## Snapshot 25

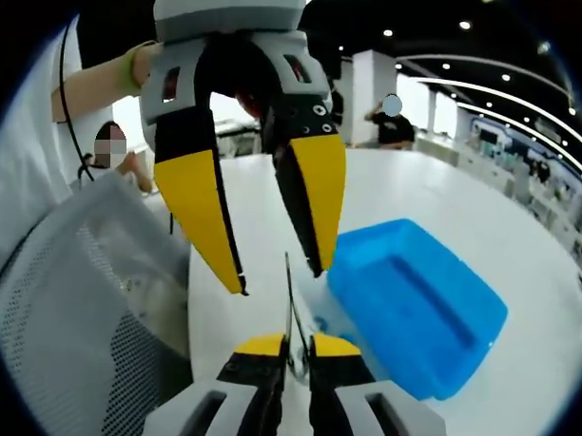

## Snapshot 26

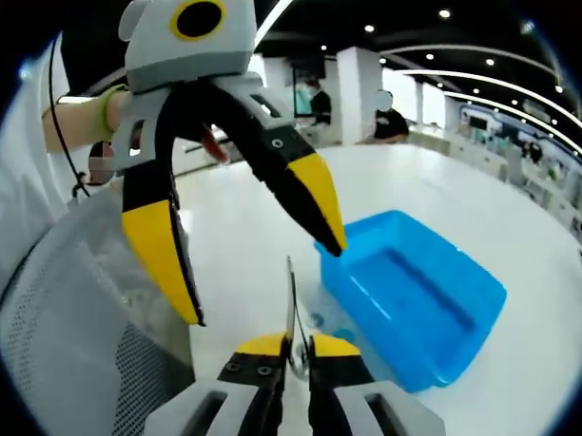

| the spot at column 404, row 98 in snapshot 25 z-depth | 3713 millimeters |
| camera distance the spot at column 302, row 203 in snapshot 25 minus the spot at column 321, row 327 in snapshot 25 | -88 millimeters |
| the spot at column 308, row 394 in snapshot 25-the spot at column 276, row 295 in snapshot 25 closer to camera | the spot at column 308, row 394 in snapshot 25 |
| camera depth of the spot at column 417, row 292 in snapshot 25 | 180 millimeters |
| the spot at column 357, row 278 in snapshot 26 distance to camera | 204 millimeters |
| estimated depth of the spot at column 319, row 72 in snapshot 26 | 1515 millimeters |
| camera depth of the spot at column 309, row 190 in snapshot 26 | 86 millimeters |
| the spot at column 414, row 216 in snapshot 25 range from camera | 329 millimeters |
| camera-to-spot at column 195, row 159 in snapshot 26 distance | 3625 millimeters |
